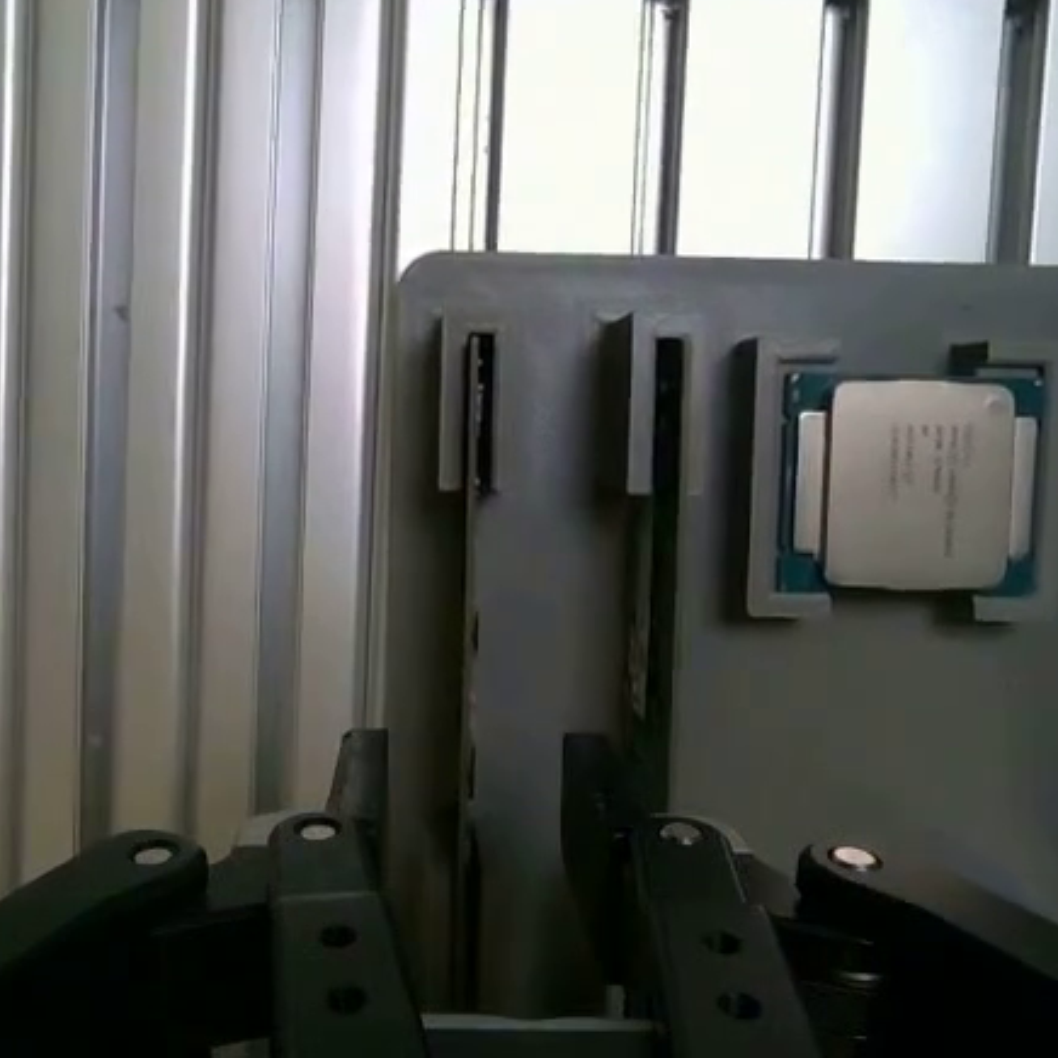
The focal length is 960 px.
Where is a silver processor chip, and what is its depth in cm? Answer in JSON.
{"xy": [920, 464], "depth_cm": 19.2}
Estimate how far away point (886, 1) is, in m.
0.210
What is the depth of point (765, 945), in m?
0.082
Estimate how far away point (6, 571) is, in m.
0.216
